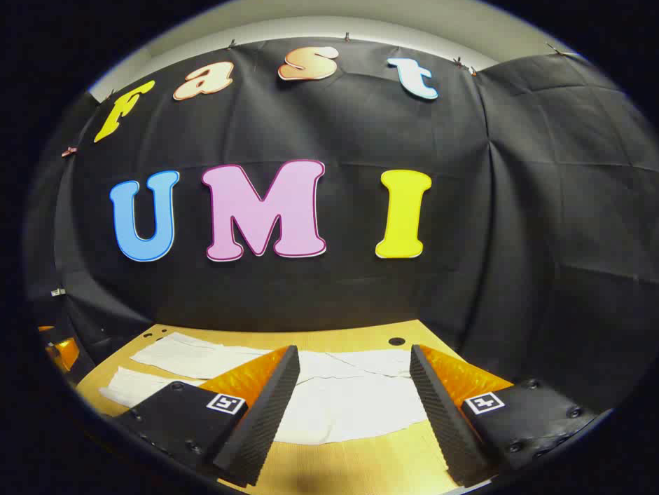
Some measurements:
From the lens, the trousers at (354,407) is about 36 cm away.
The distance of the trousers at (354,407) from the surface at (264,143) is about 81 cm.
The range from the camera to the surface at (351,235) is 69 cm.
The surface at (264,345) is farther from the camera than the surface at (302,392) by 24 cm.
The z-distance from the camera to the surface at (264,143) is 58 cm.
